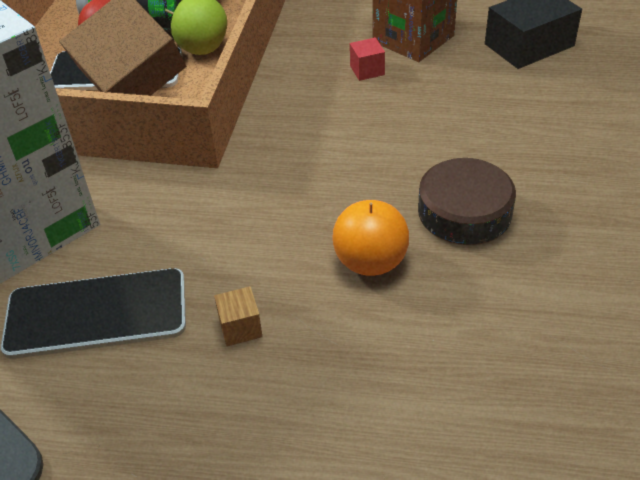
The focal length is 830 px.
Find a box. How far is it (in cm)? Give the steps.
Position in the image: (124, 50)
Opposite edges: (94, 14), (155, 90)
Size in pixels = sqrt((155 - 94)**2 + (90 - 14)**2) = 97 px
True size ~ 9.3 cm
Depth = focal length * true size / size in pixels = 830 * 9.3 / 97 = 79.6 cm
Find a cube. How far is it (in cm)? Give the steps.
Position in the image: (367, 59)
Opposite edges: (363, 40), (371, 77)
Size in pixels = sqrt((371 - 363)**2 + (77 - 40)**2) = 38 px
True size ~ 4.1 cm
Depth = focal length * true size / size in pixels = 830 * 4.1 / 38 = 89.6 cm
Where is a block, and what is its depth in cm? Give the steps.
Position in the image: (531, 29)
Opposite edges: (485, 34), (576, 34)
Size in pixels = 576 - 485 = 91 px
True size ~ 10.0 cm
Depth = focal length * true size / size in pixels = 830 * 10.0 / 91 = 91.2 cm
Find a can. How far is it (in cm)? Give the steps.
Position in the image: (466, 201)
Opposite edges: (418, 201), (514, 201)
Size in pixels = 514 - 418 = 96 px
True size ~ 8.3 cm
Depth = focal length * true size / size in pixels = 830 * 8.3 / 96 = 71.8 cm
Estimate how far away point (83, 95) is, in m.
0.785
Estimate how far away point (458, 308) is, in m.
0.686
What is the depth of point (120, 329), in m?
0.675
